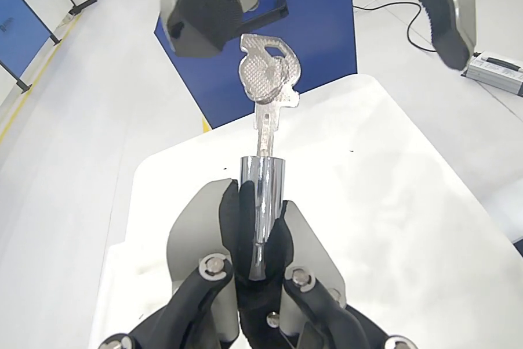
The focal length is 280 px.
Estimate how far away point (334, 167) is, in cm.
49.7
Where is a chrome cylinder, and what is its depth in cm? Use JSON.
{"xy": [265, 172], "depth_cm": 11.2}
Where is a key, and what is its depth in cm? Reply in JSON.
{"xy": [267, 76], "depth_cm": 12.0}
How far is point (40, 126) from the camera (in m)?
2.622
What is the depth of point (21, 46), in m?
3.522
